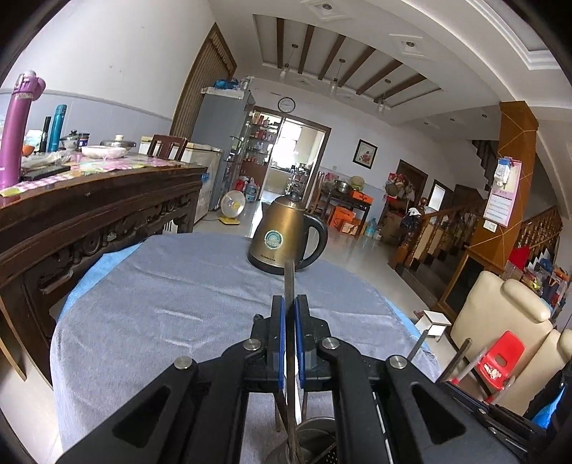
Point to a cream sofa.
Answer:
(501, 314)

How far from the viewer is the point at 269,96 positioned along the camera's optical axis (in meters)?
3.934

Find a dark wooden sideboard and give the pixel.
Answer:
[89,214]

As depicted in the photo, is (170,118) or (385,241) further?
(385,241)

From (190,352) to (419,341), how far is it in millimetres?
318

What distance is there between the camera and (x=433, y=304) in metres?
2.108

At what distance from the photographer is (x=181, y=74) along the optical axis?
1.649 meters

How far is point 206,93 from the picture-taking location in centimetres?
237.8

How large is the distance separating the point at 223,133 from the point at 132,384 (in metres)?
3.019

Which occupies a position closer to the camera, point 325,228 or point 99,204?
point 99,204

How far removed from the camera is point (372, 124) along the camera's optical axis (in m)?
4.187

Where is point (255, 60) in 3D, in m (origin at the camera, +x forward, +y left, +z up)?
(2.876, 0.561, 3.331)

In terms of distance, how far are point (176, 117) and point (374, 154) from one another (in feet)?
13.608

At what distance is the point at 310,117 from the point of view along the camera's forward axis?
415.7cm

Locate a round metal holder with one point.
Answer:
(315, 439)

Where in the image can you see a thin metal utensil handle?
(289, 282)

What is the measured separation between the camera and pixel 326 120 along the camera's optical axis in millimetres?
4186

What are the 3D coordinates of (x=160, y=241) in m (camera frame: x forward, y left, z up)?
(0.577, 0.372, 0.010)

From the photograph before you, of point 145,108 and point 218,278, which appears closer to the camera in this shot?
point 218,278

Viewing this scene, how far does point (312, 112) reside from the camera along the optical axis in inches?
162.10

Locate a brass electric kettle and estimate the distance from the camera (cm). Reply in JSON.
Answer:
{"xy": [286, 237], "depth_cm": 60.9}

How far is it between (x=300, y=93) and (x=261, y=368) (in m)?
5.093
